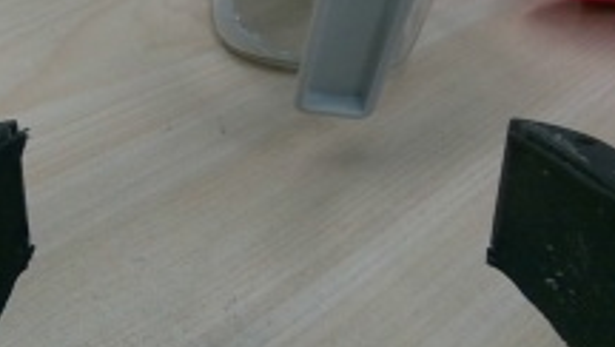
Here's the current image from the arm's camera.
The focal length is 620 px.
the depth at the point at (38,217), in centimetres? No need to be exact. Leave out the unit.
16
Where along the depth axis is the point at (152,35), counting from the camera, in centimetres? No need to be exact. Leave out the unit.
21
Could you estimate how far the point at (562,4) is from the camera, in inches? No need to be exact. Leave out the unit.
10
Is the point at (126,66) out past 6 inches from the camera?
Yep.
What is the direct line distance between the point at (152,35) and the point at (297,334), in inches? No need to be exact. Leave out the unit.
4
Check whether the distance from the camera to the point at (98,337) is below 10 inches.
Yep.
